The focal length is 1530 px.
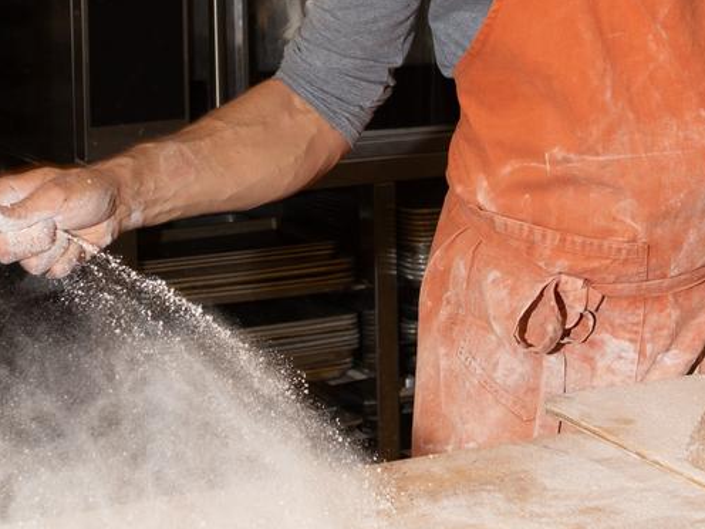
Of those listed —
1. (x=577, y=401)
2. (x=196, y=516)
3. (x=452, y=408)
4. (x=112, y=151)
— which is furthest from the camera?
(x=112, y=151)

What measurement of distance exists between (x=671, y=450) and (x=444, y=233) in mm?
624

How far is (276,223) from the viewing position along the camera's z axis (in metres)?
3.46

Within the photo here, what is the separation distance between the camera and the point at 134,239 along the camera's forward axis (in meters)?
3.05

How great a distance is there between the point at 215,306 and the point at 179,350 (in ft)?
2.09

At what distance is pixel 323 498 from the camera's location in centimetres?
144

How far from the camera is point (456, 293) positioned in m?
2.04

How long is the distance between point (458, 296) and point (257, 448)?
1.75 ft

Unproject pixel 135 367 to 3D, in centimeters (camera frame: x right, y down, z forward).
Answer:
(-44, 21, 308)

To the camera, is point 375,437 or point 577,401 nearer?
point 577,401

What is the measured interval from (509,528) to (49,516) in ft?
1.41

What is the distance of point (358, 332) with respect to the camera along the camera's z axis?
3345 millimetres

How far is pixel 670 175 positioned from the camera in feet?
6.18

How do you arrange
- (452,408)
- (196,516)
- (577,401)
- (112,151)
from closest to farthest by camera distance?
(196,516), (577,401), (452,408), (112,151)

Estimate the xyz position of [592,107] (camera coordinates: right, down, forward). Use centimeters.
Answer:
(30, -19, 190)

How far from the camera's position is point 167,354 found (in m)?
2.66

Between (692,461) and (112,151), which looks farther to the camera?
(112,151)

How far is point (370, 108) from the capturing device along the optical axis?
2.04 meters

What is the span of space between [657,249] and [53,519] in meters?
0.86

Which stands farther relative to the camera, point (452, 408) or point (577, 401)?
point (452, 408)

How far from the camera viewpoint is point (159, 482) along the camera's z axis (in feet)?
6.13

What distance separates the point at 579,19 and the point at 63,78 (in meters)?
1.45

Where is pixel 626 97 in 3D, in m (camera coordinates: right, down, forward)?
(0.34, -0.20, 1.89)
